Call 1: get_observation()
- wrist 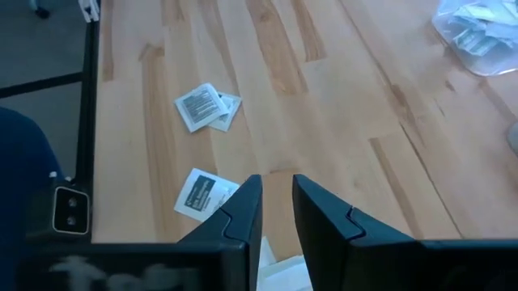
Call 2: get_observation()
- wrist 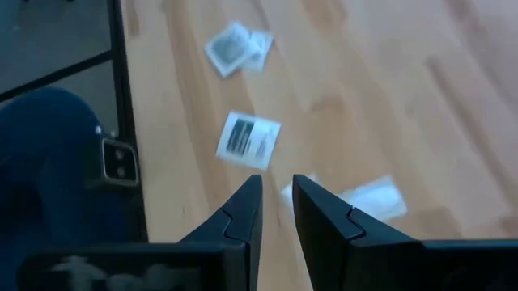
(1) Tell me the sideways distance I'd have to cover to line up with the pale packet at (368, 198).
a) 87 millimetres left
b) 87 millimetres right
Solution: b)
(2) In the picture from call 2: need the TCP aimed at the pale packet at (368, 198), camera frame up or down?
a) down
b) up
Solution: a)
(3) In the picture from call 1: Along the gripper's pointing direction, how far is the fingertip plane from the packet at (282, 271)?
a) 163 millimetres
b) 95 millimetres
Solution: b)
